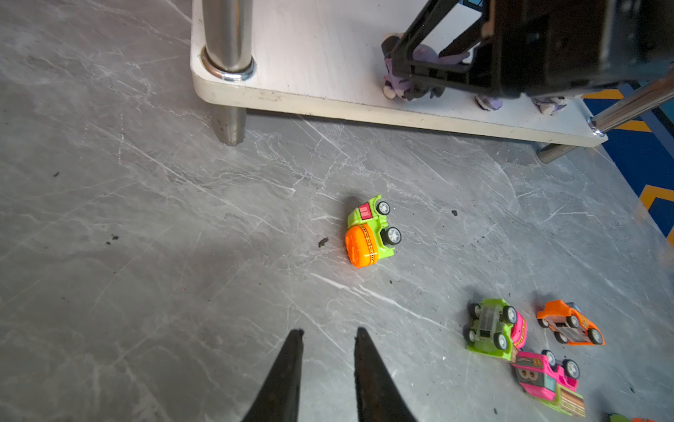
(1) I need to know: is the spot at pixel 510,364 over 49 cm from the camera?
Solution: No.
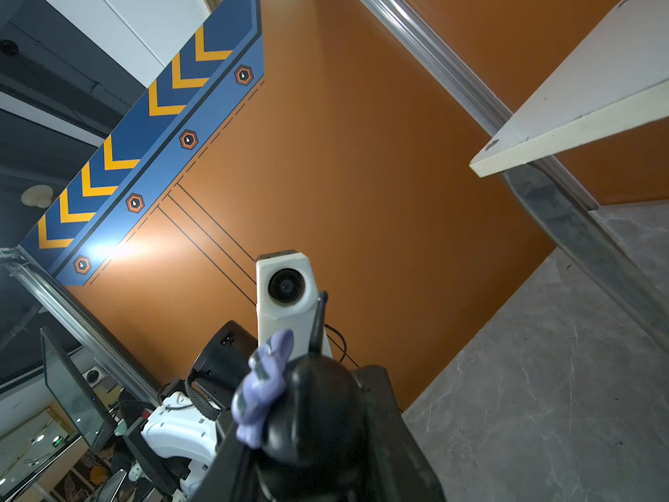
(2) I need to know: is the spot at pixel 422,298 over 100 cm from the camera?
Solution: No.
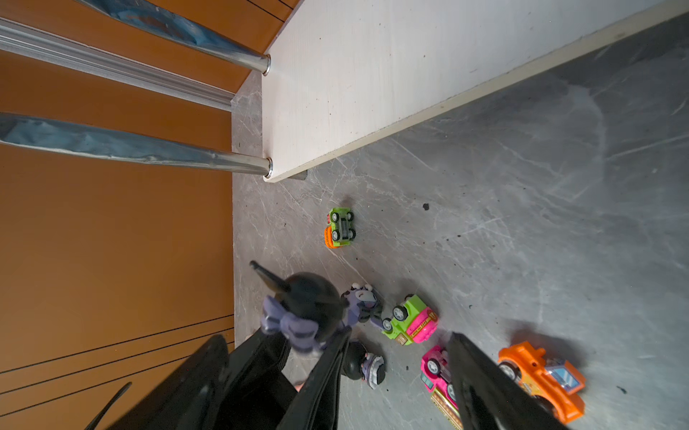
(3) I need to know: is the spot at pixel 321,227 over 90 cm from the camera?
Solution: No.
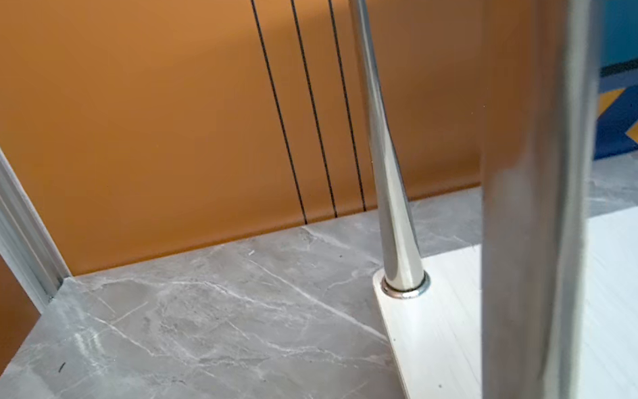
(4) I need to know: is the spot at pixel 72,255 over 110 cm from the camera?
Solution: No.
